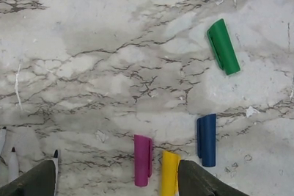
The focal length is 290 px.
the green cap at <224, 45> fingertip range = 13.3 cm
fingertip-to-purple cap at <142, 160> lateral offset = 1.8 cm to the right
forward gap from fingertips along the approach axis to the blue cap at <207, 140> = 5.5 cm
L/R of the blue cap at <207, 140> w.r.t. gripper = right
